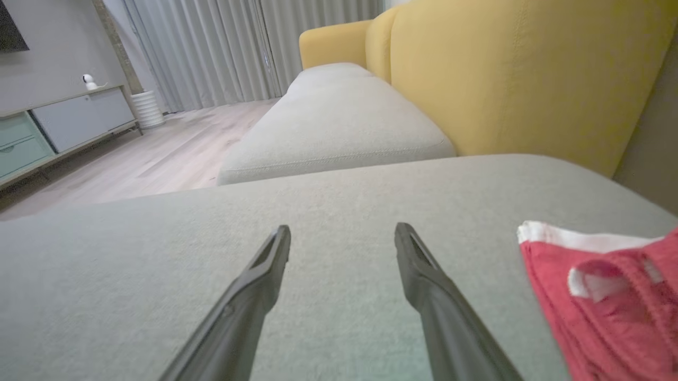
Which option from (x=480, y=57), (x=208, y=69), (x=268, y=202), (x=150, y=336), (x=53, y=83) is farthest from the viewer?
(x=208, y=69)

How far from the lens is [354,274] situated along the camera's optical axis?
0.209 metres

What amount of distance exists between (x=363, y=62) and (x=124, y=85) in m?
2.287

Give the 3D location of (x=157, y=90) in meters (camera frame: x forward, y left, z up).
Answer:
(3.334, 2.384, 1.588)

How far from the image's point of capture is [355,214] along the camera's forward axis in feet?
0.917

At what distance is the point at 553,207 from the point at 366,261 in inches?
8.13

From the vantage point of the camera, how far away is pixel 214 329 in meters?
0.063

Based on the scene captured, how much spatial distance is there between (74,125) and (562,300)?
2.856m

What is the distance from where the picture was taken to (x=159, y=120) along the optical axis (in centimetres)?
288.1

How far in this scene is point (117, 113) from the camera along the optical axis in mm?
2309

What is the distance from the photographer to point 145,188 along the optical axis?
142.1 centimetres

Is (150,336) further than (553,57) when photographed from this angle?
No

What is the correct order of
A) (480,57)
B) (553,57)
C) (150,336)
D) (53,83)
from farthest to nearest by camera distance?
(53,83)
(480,57)
(553,57)
(150,336)

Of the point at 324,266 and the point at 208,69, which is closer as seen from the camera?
the point at 324,266

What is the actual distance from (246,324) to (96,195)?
1921mm

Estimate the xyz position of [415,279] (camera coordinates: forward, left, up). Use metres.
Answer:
(0.082, -0.024, -0.022)

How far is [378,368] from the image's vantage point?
0.153 metres

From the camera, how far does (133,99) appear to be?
2605 mm

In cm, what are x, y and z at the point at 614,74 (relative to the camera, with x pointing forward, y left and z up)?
(42.1, -47.3, 23.7)

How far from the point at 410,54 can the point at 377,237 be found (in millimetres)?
990

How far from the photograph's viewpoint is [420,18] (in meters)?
0.826

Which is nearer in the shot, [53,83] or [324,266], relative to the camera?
[324,266]

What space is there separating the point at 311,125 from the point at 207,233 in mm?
459
